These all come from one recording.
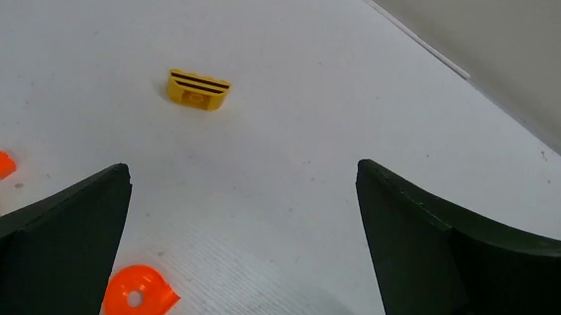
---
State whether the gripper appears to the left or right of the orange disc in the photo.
right
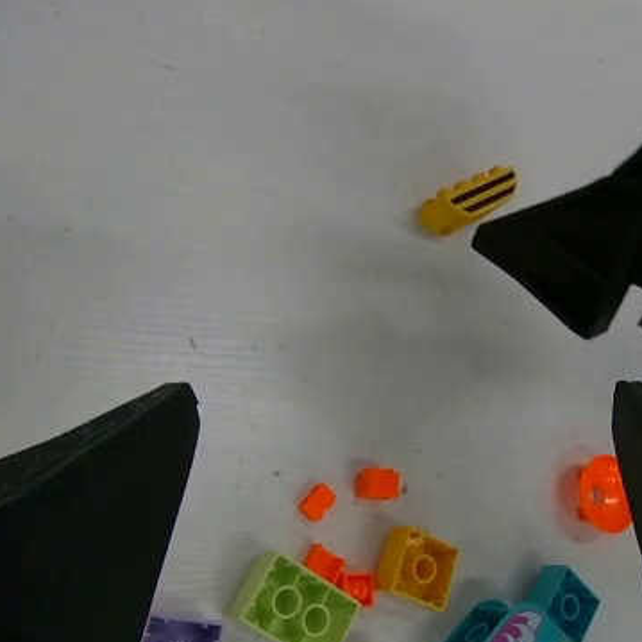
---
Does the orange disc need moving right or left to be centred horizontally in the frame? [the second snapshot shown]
left
